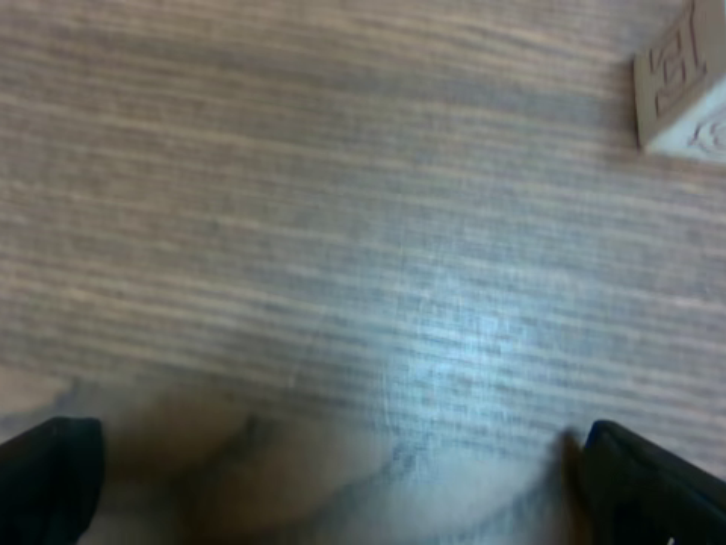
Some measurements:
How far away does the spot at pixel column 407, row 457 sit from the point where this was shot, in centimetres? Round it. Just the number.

10

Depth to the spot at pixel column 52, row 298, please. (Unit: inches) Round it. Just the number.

4

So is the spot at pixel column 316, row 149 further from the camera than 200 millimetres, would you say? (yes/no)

no

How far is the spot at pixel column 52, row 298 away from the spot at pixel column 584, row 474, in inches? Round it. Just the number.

5

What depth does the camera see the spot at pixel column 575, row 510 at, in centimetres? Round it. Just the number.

10

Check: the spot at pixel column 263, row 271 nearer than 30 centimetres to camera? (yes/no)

yes

